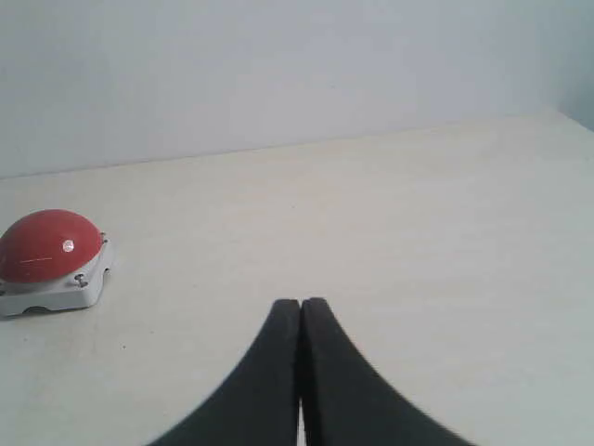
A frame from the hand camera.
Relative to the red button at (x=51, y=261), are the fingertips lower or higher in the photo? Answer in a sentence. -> In the photo, the fingertips appear lower than the red button at (x=51, y=261).
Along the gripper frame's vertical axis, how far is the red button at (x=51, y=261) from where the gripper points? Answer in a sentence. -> The up/down offset of the red button at (x=51, y=261) from the tool axis, in the end effector's frame, is 0.113 meters down.
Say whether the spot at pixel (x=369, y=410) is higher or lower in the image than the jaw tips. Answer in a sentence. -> In the image, the spot at pixel (x=369, y=410) appears lower than the jaw tips.
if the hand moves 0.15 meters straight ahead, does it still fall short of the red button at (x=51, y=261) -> Yes
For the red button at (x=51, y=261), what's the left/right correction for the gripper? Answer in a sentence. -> For the fingers to line up with the red button at (x=51, y=261), the hand should shift 0.211 meters left.
